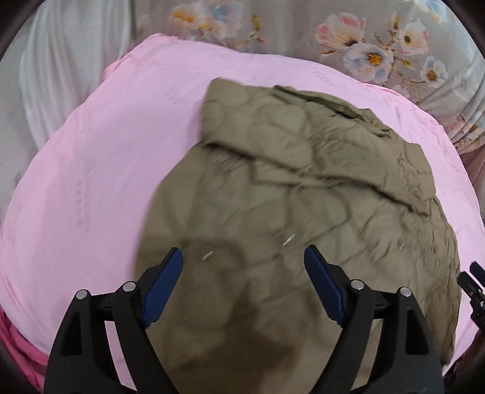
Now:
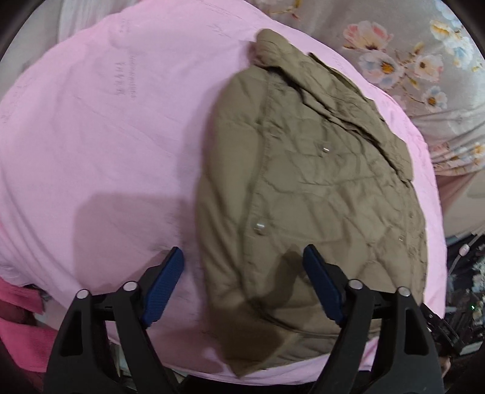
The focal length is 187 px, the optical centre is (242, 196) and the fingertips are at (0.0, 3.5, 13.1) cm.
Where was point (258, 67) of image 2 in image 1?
[198, 148]
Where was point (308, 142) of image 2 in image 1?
[258, 244]
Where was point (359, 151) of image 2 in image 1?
[344, 217]
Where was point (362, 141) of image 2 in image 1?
[350, 196]
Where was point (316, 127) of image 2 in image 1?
[275, 211]
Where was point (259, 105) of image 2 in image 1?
[186, 218]
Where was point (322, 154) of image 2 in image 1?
[280, 252]
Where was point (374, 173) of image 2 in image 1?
[368, 243]
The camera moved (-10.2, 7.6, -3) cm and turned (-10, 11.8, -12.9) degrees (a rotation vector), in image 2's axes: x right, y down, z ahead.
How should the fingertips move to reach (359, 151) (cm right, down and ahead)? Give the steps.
Match in image 1: (344, 217)
Lens distortion: too large to triangulate
Estimated depth ~ 21.7 cm
Right of the camera ~ 16.3 cm
Down from the camera ~ -6.3 cm
Offset = (right, down, depth) - fingertips = (16.3, -6.3, 21.7) - (0.0, 3.5, 13.1) = (16.3, -9.8, 8.6) cm
Between the fingers? no
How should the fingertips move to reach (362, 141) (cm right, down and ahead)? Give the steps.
Match in image 1: (350, 196)
Lens distortion: too large to triangulate
Estimated depth ~ 22.7 cm
Right of the camera ~ 18.0 cm
Down from the camera ~ -8.2 cm
Offset = (right, down, depth) - fingertips = (18.0, -8.2, 22.7) - (0.0, 3.5, 13.1) = (18.0, -11.7, 9.6) cm
Between the fingers? no
